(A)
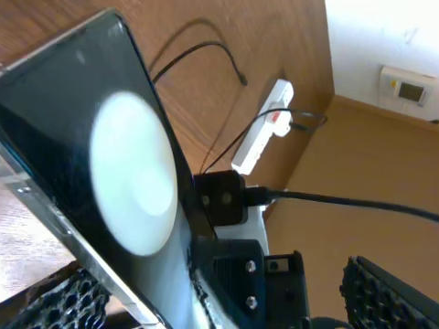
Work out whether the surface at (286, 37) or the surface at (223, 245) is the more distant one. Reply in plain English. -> Looks like the surface at (286, 37).
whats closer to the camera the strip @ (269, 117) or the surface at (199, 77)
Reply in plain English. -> The closer one is the surface at (199, 77).
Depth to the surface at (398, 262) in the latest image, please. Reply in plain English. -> Its depth is about 74.5 cm.
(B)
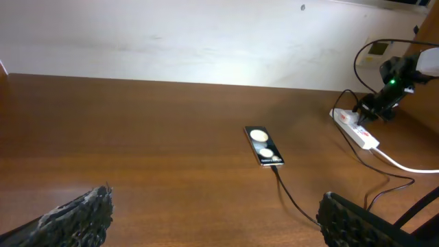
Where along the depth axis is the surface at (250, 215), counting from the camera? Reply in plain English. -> Depth: 46.8 cm.
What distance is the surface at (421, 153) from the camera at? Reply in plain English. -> 74.9 cm or so.
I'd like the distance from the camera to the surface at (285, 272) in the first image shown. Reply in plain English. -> Approximately 19.8 cm.
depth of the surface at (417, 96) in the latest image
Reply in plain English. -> The camera is 95.8 cm from the surface at (417, 96) in the latest image.
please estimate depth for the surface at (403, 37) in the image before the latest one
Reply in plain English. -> Looks like 60.4 cm.
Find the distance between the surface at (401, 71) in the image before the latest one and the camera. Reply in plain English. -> Somewhere near 70.6 cm.
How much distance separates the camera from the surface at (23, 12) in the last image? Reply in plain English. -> Close to 66.9 cm.
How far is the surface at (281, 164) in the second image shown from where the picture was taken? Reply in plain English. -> Approximately 60.4 cm.
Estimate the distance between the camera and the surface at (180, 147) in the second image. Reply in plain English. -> I'd estimate 60.0 cm.
